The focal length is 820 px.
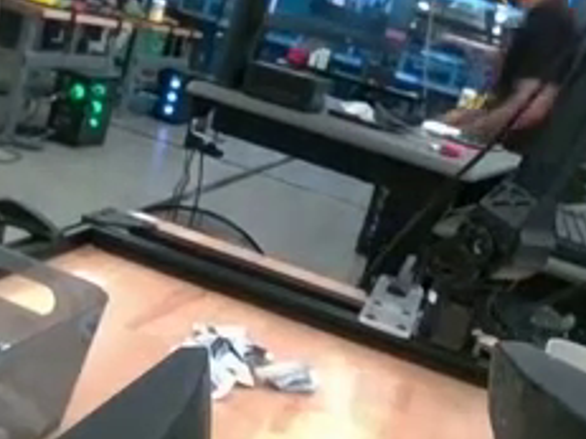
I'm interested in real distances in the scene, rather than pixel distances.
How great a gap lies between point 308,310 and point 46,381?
37.8 cm

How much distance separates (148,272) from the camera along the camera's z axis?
2.606ft

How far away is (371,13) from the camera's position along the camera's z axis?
1.514 m

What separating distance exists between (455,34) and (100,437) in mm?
4423

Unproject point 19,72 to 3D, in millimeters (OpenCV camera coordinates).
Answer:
(-1586, -849, 4709)

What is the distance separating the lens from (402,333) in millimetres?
773

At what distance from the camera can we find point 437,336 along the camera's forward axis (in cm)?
77.6

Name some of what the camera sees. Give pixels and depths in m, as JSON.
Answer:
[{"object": "loose packets", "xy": [244, 366], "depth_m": 0.623}]

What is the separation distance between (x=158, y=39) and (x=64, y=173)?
4.562 ft

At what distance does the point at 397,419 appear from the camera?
24.76 inches

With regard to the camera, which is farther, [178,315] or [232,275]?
[232,275]

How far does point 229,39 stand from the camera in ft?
4.020

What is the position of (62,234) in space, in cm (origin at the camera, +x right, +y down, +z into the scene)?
(-21.8, 1.4, 77.0)

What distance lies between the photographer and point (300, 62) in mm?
1292

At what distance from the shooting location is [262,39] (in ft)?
3.943

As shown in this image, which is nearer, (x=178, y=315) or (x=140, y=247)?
(x=178, y=315)

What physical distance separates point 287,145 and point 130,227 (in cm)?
41.2
